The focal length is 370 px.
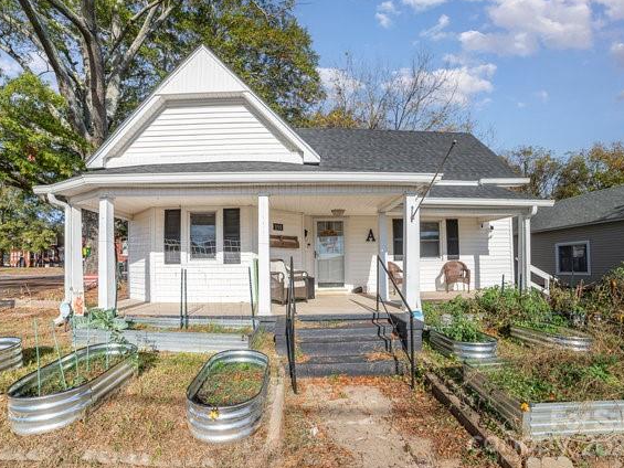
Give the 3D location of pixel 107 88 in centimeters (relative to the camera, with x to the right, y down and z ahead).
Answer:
(-864, -614, 1567)

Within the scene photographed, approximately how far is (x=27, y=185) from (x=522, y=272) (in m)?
16.5

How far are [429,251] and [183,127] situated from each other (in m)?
7.35

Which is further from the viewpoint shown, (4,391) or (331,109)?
(331,109)

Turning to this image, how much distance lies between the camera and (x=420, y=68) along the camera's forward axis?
77.7 feet

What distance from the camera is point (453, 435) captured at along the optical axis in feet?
11.7

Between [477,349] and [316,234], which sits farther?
[316,234]

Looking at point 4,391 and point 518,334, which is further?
point 518,334

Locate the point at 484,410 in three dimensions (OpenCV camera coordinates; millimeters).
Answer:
(1738, 1777, 3765)

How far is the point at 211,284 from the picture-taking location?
871 centimetres

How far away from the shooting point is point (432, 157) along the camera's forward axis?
1069 centimetres

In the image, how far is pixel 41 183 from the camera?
13739mm

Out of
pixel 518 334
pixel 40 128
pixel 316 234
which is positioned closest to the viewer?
pixel 518 334

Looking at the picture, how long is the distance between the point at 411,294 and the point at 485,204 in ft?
13.2

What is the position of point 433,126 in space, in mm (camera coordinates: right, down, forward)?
(7939, -7044, 24444)

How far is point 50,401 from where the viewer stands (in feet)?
11.1

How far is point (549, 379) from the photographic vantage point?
410 centimetres

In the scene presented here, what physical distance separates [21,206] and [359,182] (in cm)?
3495

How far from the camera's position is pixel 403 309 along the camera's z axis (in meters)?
7.00

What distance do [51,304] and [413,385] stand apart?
1037cm

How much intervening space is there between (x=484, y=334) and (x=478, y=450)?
2746mm

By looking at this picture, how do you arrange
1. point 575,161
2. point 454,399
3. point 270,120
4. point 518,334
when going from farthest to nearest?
point 575,161 → point 270,120 → point 518,334 → point 454,399

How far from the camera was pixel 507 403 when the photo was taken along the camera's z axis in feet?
11.3
